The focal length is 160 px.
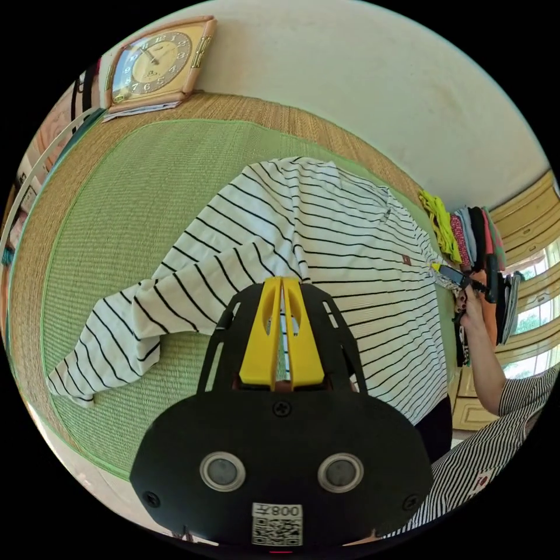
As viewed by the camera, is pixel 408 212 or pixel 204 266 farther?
pixel 408 212

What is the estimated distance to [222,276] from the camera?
210 millimetres

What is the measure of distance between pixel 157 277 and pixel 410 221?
0.71 m

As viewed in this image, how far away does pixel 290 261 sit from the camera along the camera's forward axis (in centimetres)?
23.9

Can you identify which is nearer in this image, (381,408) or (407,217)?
(381,408)

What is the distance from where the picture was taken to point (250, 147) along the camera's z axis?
0.29 metres

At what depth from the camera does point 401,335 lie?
313 mm

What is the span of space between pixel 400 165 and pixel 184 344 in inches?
45.70

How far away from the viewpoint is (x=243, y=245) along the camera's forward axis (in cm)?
22.6

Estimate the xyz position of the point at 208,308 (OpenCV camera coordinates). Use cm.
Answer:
(-9.2, 2.8, 19.6)

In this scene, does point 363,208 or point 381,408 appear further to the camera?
point 363,208

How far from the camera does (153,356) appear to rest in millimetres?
154

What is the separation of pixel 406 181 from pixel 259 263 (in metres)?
0.96

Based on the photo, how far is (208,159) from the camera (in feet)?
0.83

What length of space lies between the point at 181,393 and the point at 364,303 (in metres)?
0.34

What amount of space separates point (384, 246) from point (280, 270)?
29.6 cm

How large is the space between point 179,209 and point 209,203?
5.1cm

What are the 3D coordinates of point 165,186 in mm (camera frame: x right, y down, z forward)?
(-207, -177, 218)

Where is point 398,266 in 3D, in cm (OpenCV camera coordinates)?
(30.3, -5.1, 36.2)

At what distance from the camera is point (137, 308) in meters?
0.14

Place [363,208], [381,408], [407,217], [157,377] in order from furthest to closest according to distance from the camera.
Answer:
[407,217] > [363,208] > [157,377] > [381,408]

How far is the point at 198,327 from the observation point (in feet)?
0.60

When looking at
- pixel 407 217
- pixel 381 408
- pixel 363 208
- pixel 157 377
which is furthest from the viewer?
pixel 407 217
